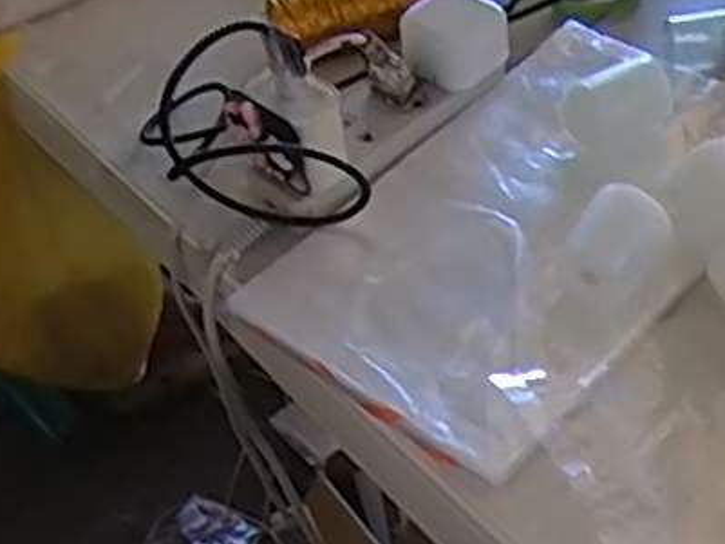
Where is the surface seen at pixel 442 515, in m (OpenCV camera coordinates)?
(0.032, 0.096, 0.431)

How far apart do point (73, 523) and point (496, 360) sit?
1.051 meters

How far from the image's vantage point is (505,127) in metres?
0.575

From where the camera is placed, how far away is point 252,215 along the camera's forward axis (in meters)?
0.533

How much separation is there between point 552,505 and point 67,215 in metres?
0.569

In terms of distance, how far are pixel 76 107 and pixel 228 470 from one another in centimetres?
77.8

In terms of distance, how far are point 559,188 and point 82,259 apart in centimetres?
48.6

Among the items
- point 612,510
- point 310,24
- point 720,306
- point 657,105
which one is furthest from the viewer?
point 310,24

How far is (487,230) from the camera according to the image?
0.499 m

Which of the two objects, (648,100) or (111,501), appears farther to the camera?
(111,501)

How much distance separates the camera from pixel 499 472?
1.343 feet

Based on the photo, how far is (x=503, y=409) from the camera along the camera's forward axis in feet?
1.375

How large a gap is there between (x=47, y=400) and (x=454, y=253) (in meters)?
0.999

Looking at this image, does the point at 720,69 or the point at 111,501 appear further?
the point at 111,501

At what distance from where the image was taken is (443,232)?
1.654 ft

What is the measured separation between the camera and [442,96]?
570 millimetres

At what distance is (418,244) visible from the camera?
501 mm

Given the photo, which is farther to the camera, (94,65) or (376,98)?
(94,65)

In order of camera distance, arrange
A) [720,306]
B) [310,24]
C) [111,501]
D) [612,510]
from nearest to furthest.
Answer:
[612,510]
[720,306]
[310,24]
[111,501]

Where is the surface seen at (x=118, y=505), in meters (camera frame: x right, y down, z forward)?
(-0.298, 0.286, 1.373)

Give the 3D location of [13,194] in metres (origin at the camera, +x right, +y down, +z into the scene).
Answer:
(-0.258, -0.058, 0.835)

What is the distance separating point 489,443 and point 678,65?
274mm

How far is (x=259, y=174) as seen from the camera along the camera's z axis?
54.4 cm
